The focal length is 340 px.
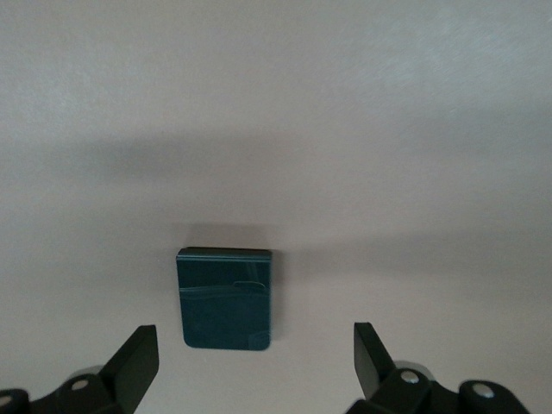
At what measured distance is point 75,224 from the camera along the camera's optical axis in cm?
25.8

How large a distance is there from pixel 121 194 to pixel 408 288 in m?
0.233

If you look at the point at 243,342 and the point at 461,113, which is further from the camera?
the point at 243,342

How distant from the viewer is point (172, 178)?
24.5cm

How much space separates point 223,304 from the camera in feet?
0.836

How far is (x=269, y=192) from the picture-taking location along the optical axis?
9.63 inches

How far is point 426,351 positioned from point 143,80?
30.4cm

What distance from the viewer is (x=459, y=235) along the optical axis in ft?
0.810

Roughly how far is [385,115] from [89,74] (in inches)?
8.04

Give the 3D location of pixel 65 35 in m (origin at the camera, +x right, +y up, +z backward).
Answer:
(-0.141, 0.115, -0.220)

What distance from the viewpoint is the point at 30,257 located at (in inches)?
10.55

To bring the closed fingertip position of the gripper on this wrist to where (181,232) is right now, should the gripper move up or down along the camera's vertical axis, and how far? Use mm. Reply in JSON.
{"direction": "up", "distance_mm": 41}

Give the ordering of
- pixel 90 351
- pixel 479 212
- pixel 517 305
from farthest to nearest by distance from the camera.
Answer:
pixel 90 351 > pixel 517 305 > pixel 479 212

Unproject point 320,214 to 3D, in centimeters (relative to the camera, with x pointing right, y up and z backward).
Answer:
(3.1, -0.4, -24.7)

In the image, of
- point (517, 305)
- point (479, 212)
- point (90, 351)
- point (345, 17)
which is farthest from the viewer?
point (90, 351)

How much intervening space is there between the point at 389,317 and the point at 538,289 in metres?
0.116

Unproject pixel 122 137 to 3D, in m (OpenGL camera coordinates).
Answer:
(-0.111, 0.051, -0.238)

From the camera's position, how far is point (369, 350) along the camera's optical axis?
0.123 meters

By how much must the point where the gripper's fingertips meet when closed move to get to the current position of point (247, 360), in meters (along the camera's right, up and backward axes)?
(-0.016, -0.072, -0.125)

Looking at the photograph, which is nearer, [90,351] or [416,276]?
[416,276]

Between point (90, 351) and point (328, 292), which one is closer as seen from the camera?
point (328, 292)

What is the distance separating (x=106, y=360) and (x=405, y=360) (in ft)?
0.855

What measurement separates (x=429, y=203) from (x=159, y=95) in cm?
20.6

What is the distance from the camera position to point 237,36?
216 millimetres

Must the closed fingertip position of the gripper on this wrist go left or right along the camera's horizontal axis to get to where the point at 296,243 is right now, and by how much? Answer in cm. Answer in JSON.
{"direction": "right", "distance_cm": 2.5}

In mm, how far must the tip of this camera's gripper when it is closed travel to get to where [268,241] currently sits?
98

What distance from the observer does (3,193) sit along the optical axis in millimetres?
254
